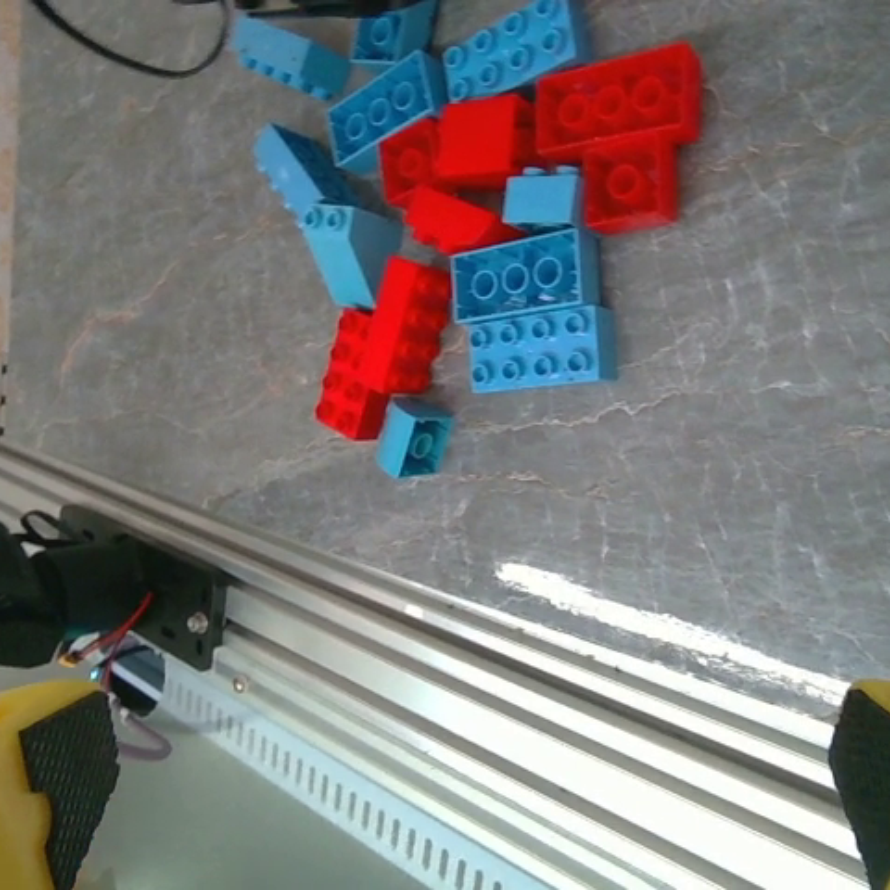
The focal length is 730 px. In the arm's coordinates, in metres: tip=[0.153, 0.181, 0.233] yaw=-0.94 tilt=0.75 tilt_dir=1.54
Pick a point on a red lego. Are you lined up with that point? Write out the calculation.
Red lego: pixel (644, 91)
Going straight down, the gripper lands at: (816, 522)
Offset right in the image: about -0.058 m
Offset up in the image: about 0.168 m
Image right, in the arm's axes = (cos(yaw), sin(yaw)) = (cos(-0.94), sin(-0.94)) = (0.590, -0.808)
Image up, in the arm's axes = (-sin(yaw), cos(yaw)) = (0.808, 0.590)
Move = offset right * image right + offset up * image up = -0.058 * (0.590, -0.808) + 0.168 * (0.808, 0.590) = (0.102, 0.146) m
Target = tip + move = (0.153, 0.181) + (0.102, 0.146) = (0.255, 0.327) m
Distance to move = sqrt(0.102^2 + 0.146^2) = 0.178 m
Lined up (within 0.02 m)? 0.178 >= 0.02, so no
